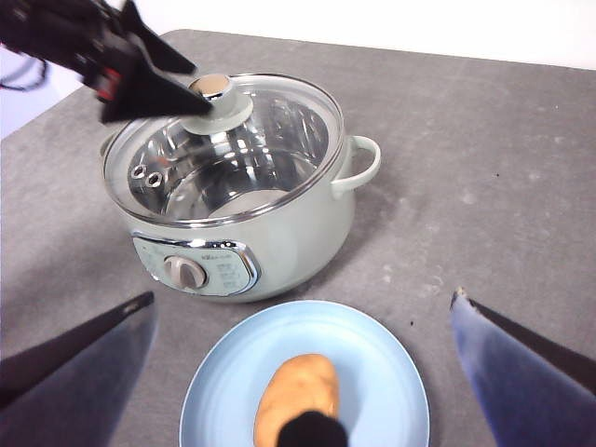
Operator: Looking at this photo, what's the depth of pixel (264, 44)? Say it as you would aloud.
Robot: eighty-seven centimetres
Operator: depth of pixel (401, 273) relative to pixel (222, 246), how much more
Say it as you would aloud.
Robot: nine centimetres
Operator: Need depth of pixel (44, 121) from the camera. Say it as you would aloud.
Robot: seventy-seven centimetres
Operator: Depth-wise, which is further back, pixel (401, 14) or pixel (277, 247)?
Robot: pixel (401, 14)
